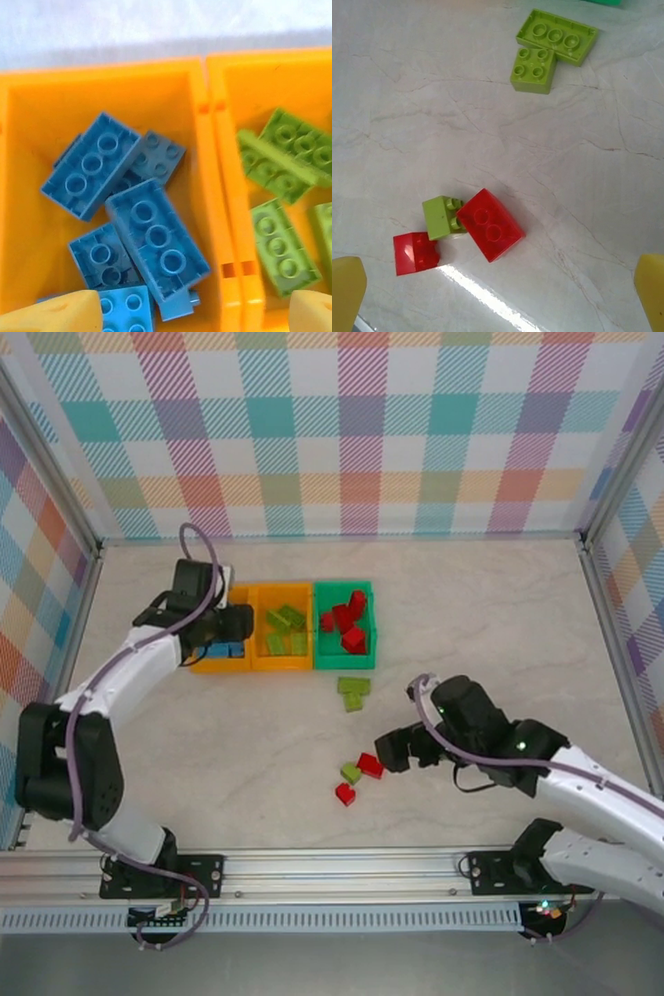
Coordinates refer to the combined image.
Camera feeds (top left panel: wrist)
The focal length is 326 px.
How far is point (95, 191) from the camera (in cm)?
19.6
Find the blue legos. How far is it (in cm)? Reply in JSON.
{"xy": [123, 209], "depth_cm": 18.7}
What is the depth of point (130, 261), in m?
0.206
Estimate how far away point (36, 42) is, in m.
0.276
